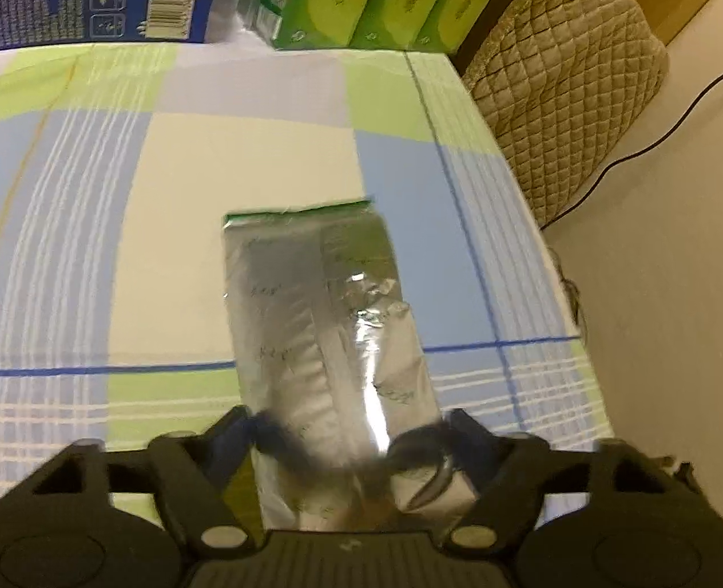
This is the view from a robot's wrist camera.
**Question:** How far into the scene is the checked tablecloth at <75, 235>, counting from the camera, in meters? Roughly is fine.
**Answer:** 0.19 m

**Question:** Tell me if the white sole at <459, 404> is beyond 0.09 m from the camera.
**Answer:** can't see any white sole

